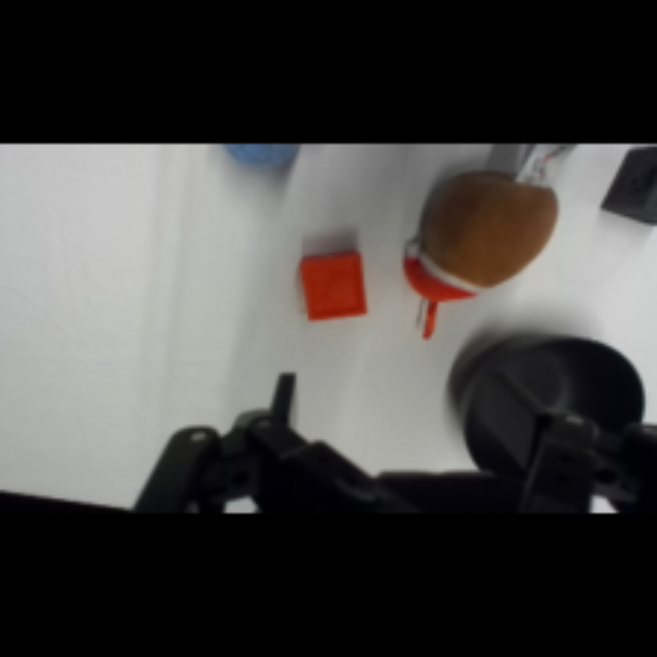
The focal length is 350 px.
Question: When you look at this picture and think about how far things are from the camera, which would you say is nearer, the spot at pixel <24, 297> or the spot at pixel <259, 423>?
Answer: spot at pixel <259, 423>

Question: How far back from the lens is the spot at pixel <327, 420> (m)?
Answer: 0.421

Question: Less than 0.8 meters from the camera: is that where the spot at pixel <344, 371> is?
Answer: Yes.

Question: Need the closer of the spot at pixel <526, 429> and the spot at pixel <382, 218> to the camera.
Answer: spot at pixel <526, 429>

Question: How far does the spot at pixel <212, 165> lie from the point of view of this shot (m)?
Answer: 0.335

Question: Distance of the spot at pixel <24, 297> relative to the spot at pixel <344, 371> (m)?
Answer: 0.346

